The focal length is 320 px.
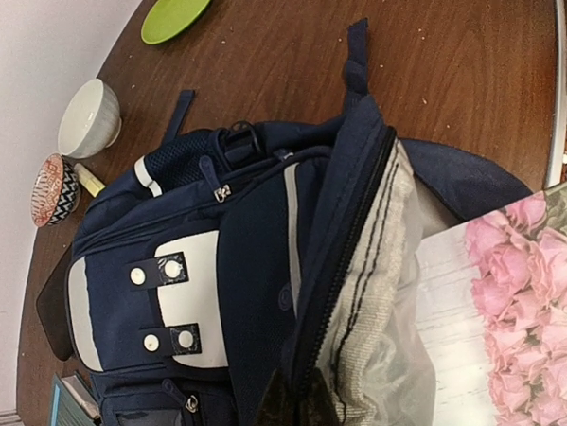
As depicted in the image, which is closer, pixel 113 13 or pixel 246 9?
pixel 246 9

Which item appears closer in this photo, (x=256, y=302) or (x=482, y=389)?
(x=482, y=389)

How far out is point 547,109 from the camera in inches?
8.08

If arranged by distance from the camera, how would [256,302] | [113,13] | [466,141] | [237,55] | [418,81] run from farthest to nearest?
1. [113,13]
2. [237,55]
3. [418,81]
4. [466,141]
5. [256,302]

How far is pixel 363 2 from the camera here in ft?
0.993

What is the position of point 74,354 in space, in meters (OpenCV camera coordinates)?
(-0.326, 0.217, 0.388)

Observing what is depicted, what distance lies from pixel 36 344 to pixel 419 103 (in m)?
0.718

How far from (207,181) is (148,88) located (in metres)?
0.275

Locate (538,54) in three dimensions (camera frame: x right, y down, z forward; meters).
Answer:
(0.245, -0.156, 0.214)

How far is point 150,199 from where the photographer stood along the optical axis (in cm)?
26.8

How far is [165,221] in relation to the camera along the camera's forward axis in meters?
0.262

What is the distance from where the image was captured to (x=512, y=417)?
0.365ft

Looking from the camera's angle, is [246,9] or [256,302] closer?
[256,302]

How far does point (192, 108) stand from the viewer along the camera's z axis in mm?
369

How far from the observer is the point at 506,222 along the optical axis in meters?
0.130

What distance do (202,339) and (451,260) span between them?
19.2cm

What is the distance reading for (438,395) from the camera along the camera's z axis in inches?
5.34

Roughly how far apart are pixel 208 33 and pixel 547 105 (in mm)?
420

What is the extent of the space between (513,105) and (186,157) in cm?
29.1

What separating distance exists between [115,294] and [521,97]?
410mm

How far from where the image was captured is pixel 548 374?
0.105 meters

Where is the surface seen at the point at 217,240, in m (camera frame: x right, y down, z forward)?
(-0.050, 0.021, 0.236)

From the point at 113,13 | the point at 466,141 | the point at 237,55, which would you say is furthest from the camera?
the point at 113,13
